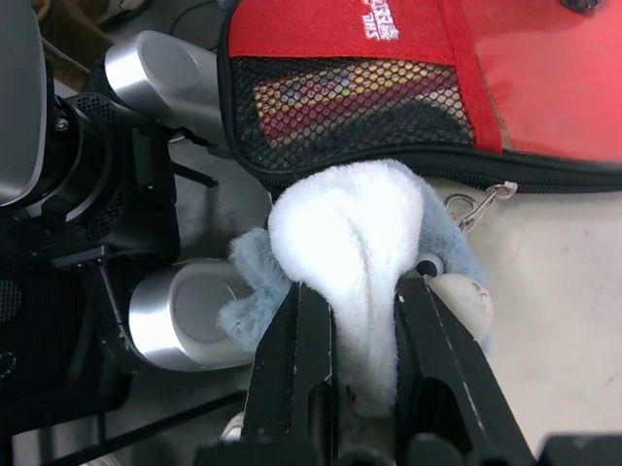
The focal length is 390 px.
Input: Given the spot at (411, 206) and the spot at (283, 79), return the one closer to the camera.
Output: the spot at (411, 206)
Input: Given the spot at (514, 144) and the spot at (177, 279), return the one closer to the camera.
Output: the spot at (514, 144)
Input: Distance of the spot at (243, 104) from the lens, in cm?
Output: 18.4 cm
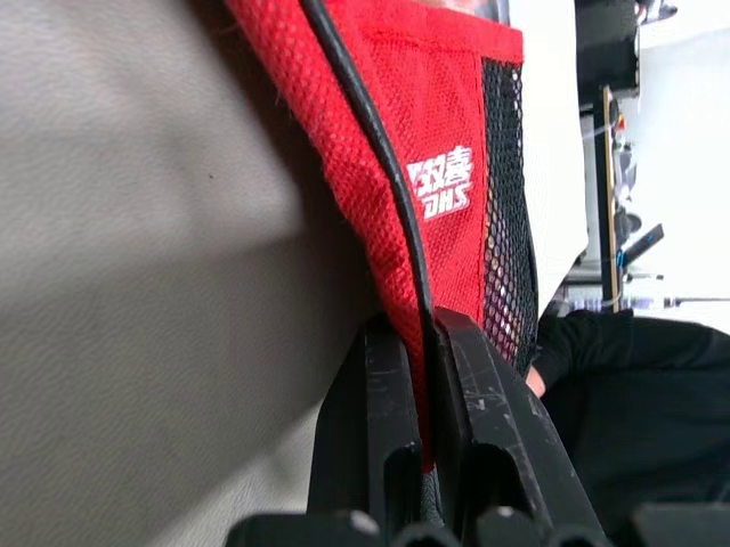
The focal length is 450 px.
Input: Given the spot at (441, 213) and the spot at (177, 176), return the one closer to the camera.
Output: the spot at (177, 176)
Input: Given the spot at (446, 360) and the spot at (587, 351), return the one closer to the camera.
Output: the spot at (446, 360)
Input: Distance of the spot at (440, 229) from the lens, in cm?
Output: 11.3 cm
